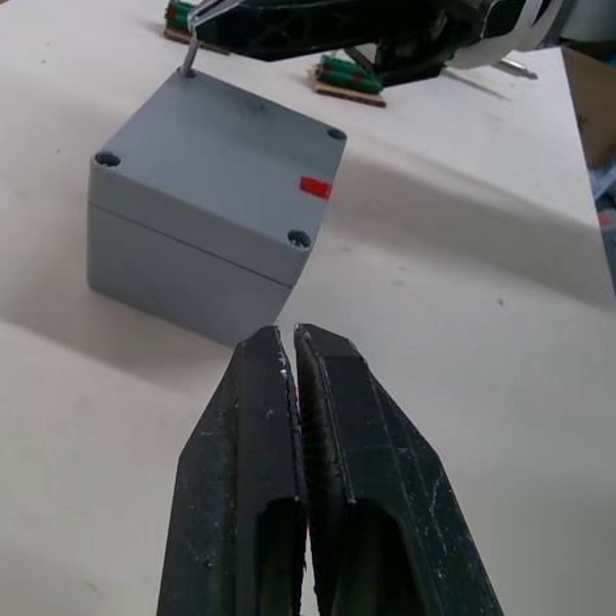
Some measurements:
The lid at [212, 150]: how wide?

About 6.9 centimetres

Estimate the camera's range to the lid at [212, 150].

About 17.0 centimetres

Camera distance of the small metal screw at [192, 57]?

About 19.2 centimetres

